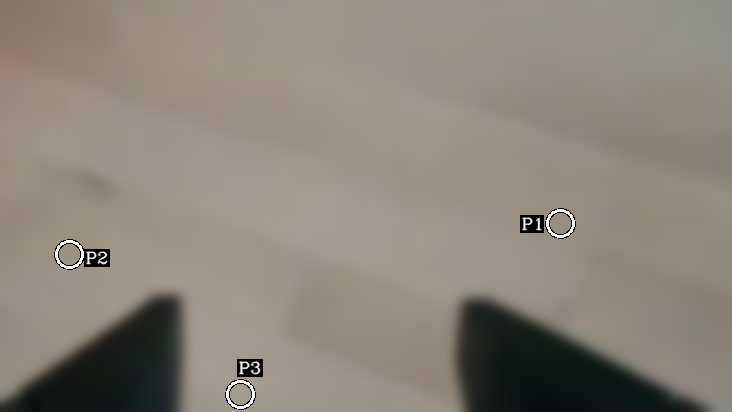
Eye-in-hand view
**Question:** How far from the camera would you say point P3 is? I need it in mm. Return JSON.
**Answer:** {"answer_mm": 411}

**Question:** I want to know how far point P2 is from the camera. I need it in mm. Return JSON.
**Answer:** {"answer_mm": 419}

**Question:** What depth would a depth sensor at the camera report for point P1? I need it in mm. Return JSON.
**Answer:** {"answer_mm": 369}

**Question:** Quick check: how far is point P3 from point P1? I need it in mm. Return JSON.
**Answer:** {"answer_mm": 186}

